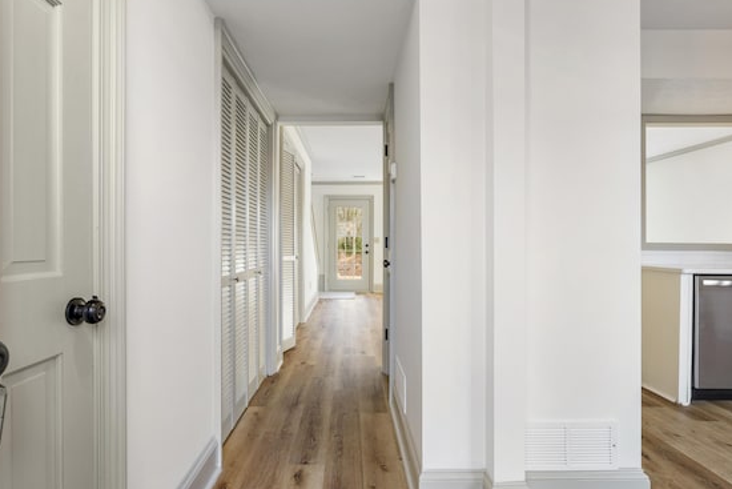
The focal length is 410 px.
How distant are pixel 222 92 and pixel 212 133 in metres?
0.38

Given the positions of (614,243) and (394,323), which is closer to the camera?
(614,243)

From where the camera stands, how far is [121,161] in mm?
1147

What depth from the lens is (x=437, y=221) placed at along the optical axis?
1665 mm

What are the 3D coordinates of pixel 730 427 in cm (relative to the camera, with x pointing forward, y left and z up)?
(255, -215, -108)

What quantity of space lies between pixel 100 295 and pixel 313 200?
8006 mm

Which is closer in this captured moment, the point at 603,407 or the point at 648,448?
the point at 603,407

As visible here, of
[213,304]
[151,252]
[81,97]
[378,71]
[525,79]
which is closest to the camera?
[81,97]

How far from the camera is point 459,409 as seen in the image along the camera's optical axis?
1652 mm

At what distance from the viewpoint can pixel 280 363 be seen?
3.60 m

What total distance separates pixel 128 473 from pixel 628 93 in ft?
7.32

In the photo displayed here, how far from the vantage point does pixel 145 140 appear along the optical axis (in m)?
1.28

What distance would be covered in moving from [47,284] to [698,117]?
14.3ft

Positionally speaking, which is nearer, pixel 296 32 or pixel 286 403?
pixel 296 32

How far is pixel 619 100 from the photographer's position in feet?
5.58

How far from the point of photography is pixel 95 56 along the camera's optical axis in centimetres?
108

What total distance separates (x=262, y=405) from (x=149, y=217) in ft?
6.03

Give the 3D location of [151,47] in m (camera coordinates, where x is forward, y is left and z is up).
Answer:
(1.31, 0.71, 0.65)

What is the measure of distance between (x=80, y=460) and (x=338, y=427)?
161 cm

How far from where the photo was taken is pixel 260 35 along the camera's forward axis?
2157 millimetres

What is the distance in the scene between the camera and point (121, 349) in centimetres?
114

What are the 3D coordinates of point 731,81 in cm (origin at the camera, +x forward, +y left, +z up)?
(293, -247, 110)

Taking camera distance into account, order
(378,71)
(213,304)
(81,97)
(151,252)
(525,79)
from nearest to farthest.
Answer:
(81,97) → (151,252) → (525,79) → (213,304) → (378,71)
